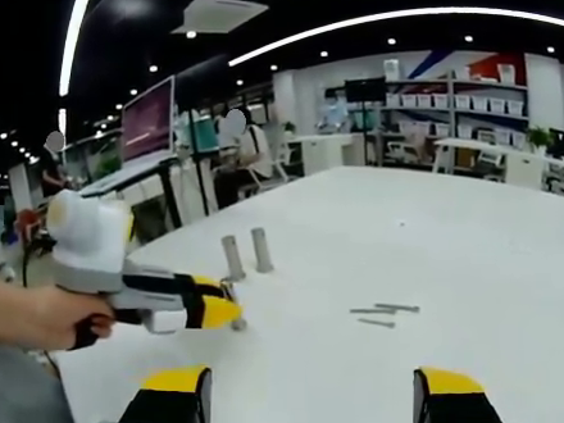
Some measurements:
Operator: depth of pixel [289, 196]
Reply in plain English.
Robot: It's roughly 79.1 centimetres from the lens.
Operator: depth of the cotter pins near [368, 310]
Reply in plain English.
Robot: It's roughly 27.7 centimetres from the lens.
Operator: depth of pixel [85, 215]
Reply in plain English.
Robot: It's roughly 15.8 centimetres from the lens.
